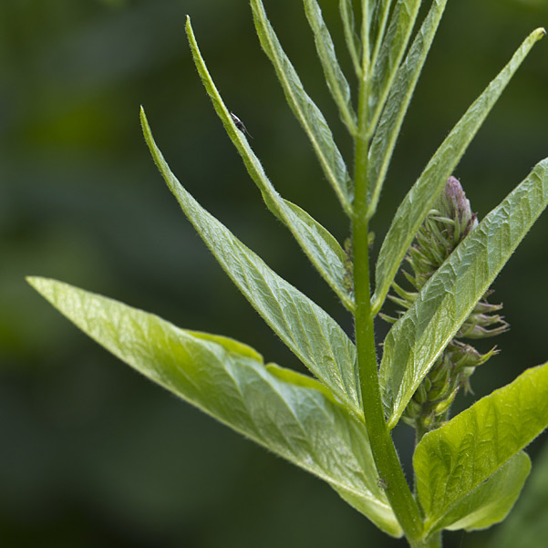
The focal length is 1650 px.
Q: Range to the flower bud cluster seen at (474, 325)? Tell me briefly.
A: The flower bud cluster seen at (474, 325) sits about 18.3cm away.
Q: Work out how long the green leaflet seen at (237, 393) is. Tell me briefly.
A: My estimate is 5.1cm.
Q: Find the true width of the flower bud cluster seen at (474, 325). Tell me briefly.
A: About 1.3cm.
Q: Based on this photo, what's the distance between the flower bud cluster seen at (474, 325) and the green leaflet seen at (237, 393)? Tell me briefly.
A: About 2.8cm, straight-line.
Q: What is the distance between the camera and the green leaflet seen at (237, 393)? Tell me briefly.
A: Around 18.8cm.
